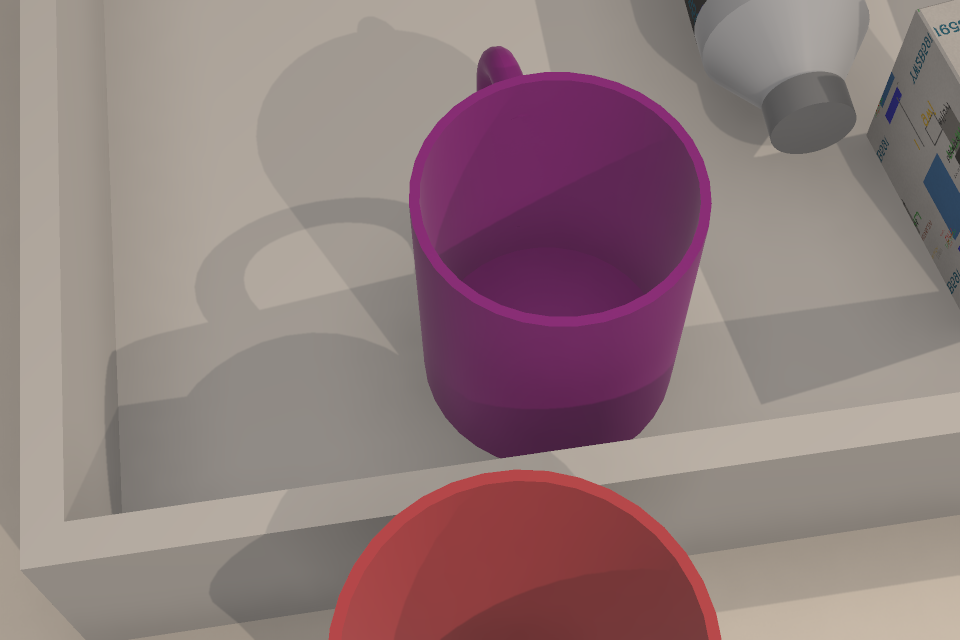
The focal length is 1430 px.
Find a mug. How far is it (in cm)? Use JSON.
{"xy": [554, 242], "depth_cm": 50.0}
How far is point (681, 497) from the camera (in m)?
0.41
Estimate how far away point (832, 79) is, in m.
0.49
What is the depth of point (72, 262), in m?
0.44
